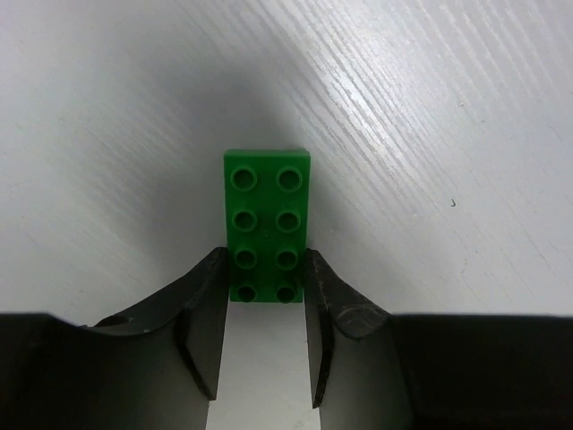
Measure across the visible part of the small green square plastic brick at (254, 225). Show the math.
Actual size ≈ 3.1 cm
Edge pixels: (226, 225), (306, 226)
Size in the image = sqrt((306 - 226)^2 + (226 - 225)^2) = 80 px
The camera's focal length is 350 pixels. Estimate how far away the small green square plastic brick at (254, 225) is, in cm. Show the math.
Distance = focal length * actual size / size in the image = 350 * 3.1 / 80 = 13.6 cm
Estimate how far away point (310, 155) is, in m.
0.137
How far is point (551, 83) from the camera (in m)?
0.129
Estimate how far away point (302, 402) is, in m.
0.187
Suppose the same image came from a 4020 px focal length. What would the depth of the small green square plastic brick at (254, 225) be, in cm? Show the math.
Distance = focal length * actual size / size in the image = 4020 * 3.1 / 80 = 155.8 cm
